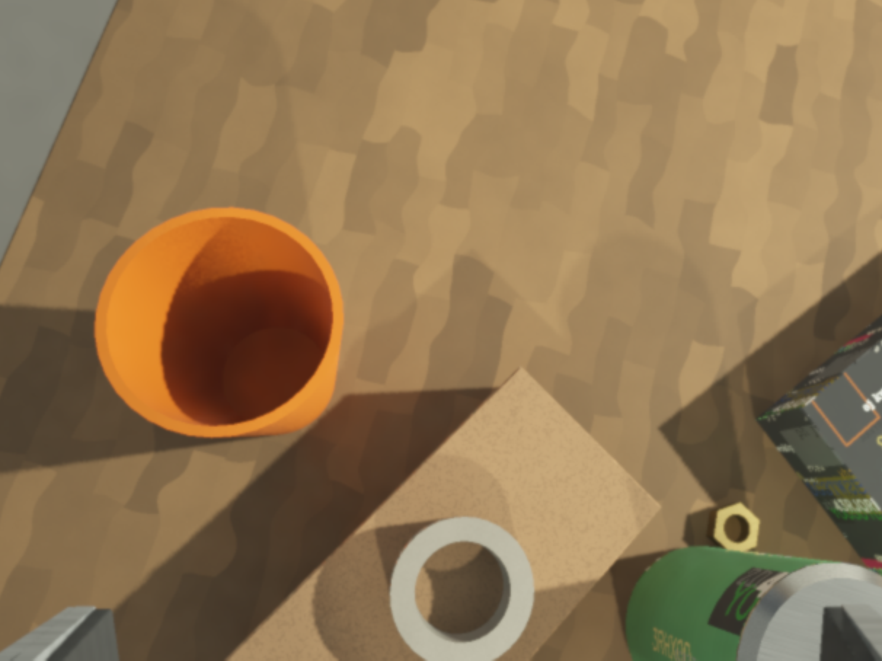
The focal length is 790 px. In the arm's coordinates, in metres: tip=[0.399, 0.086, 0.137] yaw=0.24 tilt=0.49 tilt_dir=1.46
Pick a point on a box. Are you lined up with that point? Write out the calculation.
Box: pixel (462, 584)
Where the gripper would land: (423, 558)
Error right in the image ≈ 0.014 m
Error up in the image ≈ -0.010 m
Image right, in the arm's axes = (cos(yaw), sin(yaw)) = (cos(0.24), sin(0.24)) = (0.971, 0.238)
Image up, in the arm's axes = (-sin(yaw), cos(yaw)) = (-0.238, 0.971)
Move = error right * image right + error up * image up = 0.014 * (0.971, 0.238) + (-0.010) * (-0.238, 0.971) = (0.016, -0.006) m
Goal = tip + move = (0.399, 0.086) + (0.016, -0.006) = (0.415, 0.080) m
Distance to move = sqrt(0.016^2 + (-0.006)^2) = 0.017 m
Lined up (within 0.02 m)? 0.017 < 0.02, so yes
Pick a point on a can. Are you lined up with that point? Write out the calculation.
Can: pixel (754, 606)
Where the gripper would land: (423, 558)
Error right in the image ≈ 0.095 m
Error up in the image ≈ -0.012 m
Image right, in the arm's axes = (cos(yaw), sin(yaw)) = (cos(0.24), sin(0.24)) = (0.971, 0.238)
Image up, in the arm's axes = (-sin(yaw), cos(yaw)) = (-0.238, 0.971)
Move = error right * image right + error up * image up = 0.095 * (0.971, 0.238) + (-0.012) * (-0.238, 0.971) = (0.095, 0.011) m
Goal = tip + move = (0.399, 0.086) + (0.095, 0.011) = (0.494, 0.097) m
Distance to move = sqrt(0.095^2 + 0.011^2) = 0.096 m
Lined up (within 0.02 m)? 0.096 >= 0.02, so no
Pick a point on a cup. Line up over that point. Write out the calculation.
Cup: pixel (221, 325)
Where the gripper would land: (423, 558)
Error right in the image ≈ -0.081 m
Error up in the image ≈ 0.087 m
Image right, in the arm's axes = (cos(yaw), sin(yaw)) = (cos(0.24), sin(0.24)) = (0.971, 0.238)
Image up, in the arm's axes = (-sin(yaw), cos(yaw)) = (-0.238, 0.971)
Move = error right * image right + error up * image up = -0.081 * (0.971, 0.238) + 0.087 * (-0.238, 0.971) = (-0.099, 0.065) m
Goal = tip + move = (0.399, 0.086) + (-0.099, 0.065) = (0.300, 0.151) m
Distance to move = sqrt((-0.099)^2 + 0.065^2) = 0.118 m
Lined up before the move (within 0.02 m)? 0.118 >= 0.02, so no
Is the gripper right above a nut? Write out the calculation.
Nut: pixel (744, 520)
Where the gripper would land: (423, 558)
Error right in the image ≈ 0.144 m
Error up in the image ≈ 0.010 m
Image right, in the arm's axes = (cos(yaw), sin(yaw)) = (cos(0.24), sin(0.24)) = (0.971, 0.238)
Image up, in the arm's axes = (-sin(yaw), cos(yaw)) = (-0.238, 0.971)
Move = error right * image right + error up * image up = 0.144 * (0.971, 0.238) + 0.010 * (-0.238, 0.971) = (0.137, 0.044) m
Goal = tip + move = (0.399, 0.086) + (0.137, 0.044) = (0.536, 0.130) m
Distance to move = sqrt(0.137^2 + 0.044^2) = 0.144 m
Lined up (within 0.02 m)? 0.144 >= 0.02, so no
